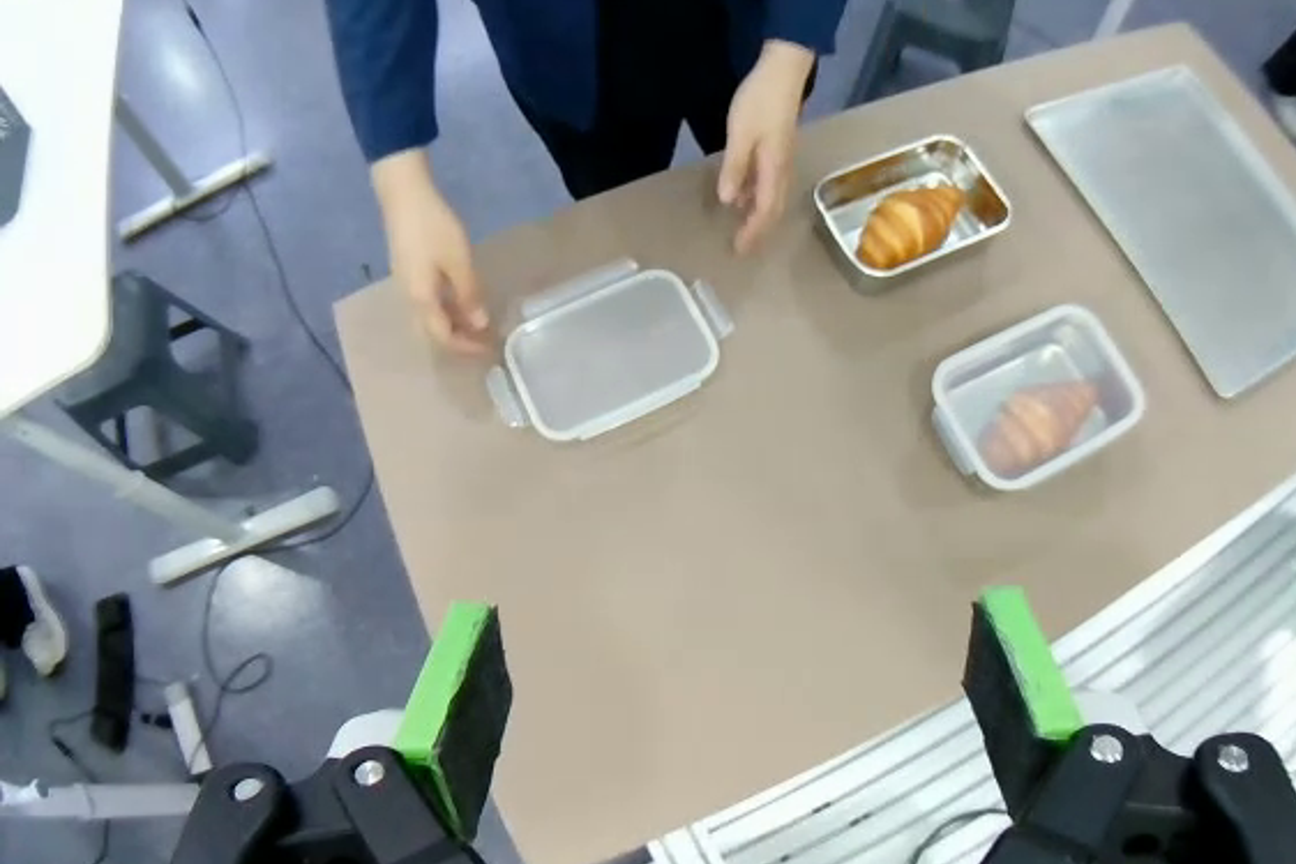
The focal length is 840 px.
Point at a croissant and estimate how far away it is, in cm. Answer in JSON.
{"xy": [909, 224], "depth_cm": 79.7}
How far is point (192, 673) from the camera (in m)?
1.470
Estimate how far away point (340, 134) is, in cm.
199.4
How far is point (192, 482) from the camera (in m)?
1.634
